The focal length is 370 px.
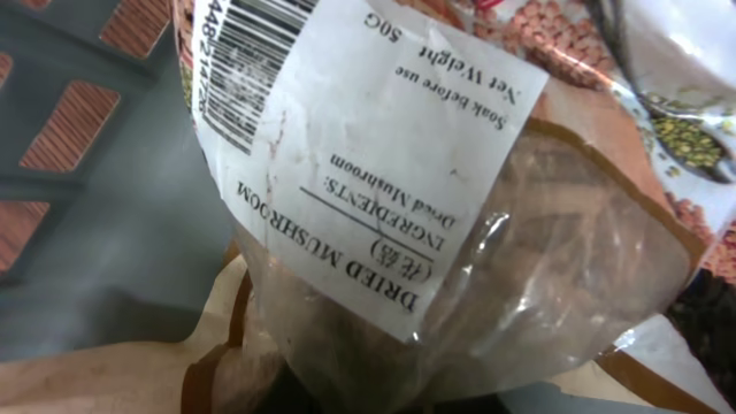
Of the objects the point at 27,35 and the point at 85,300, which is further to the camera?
the point at 85,300

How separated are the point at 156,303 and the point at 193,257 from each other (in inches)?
0.79

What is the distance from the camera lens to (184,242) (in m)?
0.118

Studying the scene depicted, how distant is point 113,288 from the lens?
122 mm

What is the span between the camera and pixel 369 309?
0.209 feet

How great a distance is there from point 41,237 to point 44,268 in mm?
14

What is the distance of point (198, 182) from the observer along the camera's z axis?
0.116 m

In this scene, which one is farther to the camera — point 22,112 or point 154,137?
point 154,137

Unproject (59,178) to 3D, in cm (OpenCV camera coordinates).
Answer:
(-8.3, -0.8, 9.8)

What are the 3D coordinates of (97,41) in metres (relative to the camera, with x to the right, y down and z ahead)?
(-0.061, -0.037, 0.082)

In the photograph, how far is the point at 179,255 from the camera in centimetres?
11.9

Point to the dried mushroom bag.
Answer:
(552, 253)

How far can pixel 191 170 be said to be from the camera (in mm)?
115

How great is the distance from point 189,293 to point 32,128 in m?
0.060

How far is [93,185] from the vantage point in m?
0.108

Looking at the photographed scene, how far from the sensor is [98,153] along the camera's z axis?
0.103 metres

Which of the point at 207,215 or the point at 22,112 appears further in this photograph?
the point at 207,215
